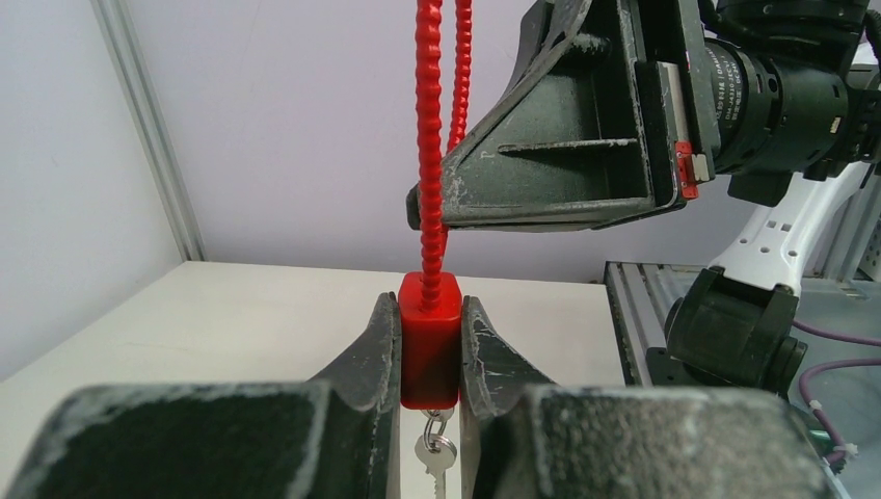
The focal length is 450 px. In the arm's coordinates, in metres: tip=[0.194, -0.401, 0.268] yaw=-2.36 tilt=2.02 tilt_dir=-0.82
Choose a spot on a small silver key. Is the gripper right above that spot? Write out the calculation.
Small silver key: at (438, 457)
Going straight down, the gripper lands: below the picture
Gap right in the picture ≈ -0.002 m
Gap up in the picture ≈ -0.023 m, after correcting for the viewing angle (in raw pixels, the point is above the landing spot)
Picture right, in the arm's axes = (cos(yaw), sin(yaw)) = (cos(-2.36), sin(-2.36)) = (-0.710, -0.704)
Picture up, in the arm's axes = (-sin(yaw), cos(yaw)) = (0.704, -0.710)
Move = gap right * picture right + gap up * picture up = -0.002 * (-0.710, -0.704) + (-0.023) * (0.704, -0.710) = (-0.015, 0.018) m
Target = tip + move = (0.194, -0.401) + (-0.015, 0.018) = (0.179, -0.383) m
Distance to move = sqrt((-0.015)^2 + 0.018^2) = 0.023 m
Lined up (within 0.02 m)? 0.023 >= 0.02, so no
